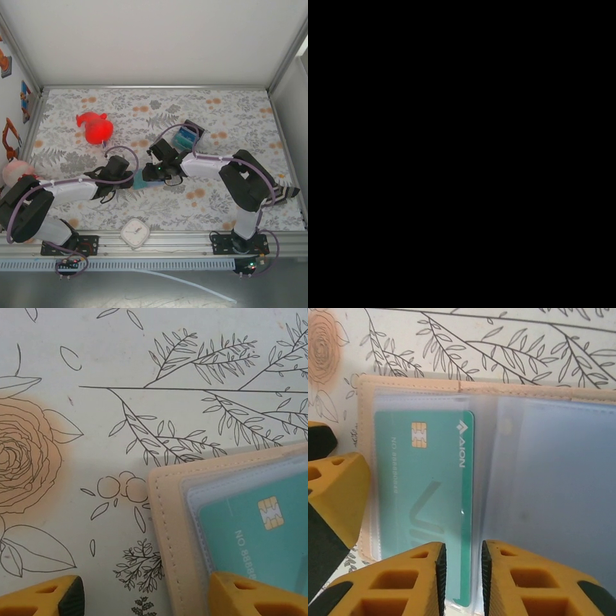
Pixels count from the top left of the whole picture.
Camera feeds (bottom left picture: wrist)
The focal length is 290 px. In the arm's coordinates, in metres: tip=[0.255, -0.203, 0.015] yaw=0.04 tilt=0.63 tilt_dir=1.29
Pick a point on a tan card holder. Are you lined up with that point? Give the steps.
Tan card holder: at (170, 525)
Going straight down, the gripper lands at: (140, 582)
Gap right in the picture ≈ 0.010 m
Gap up in the picture ≈ 0.021 m
Picture right, in the arm's axes = (cos(yaw), sin(yaw)) = (cos(0.04), sin(0.04)) = (0.999, 0.040)
Picture up, in the arm's axes = (-sin(yaw), cos(yaw)) = (-0.040, 0.999)
Move = gap right · picture right + gap up · picture up = 0.010 · (0.999, 0.040) + 0.021 · (-0.040, 0.999) = (0.009, 0.021) m
Target = tip + move = (0.255, -0.203) + (0.009, 0.021) = (0.264, -0.182) m
Length of the move = √(0.009² + 0.021²) = 0.023 m
Lined up (within 0.02 m)? 0.023 ≥ 0.02, so no
